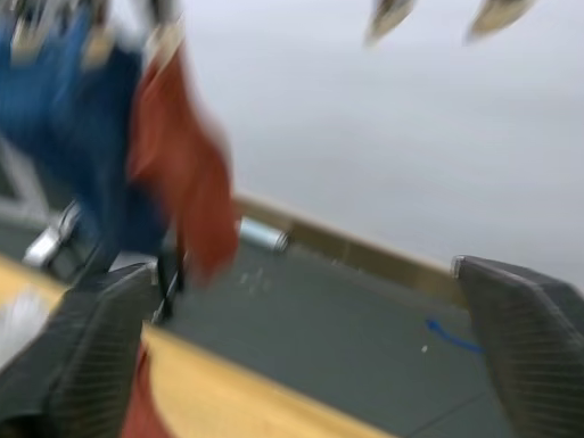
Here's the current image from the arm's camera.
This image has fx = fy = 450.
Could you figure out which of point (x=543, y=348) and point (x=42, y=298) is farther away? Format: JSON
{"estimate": "point (x=42, y=298)"}
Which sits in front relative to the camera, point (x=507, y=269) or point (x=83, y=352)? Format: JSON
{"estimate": "point (x=83, y=352)"}
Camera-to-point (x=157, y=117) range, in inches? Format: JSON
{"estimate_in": 9.8}
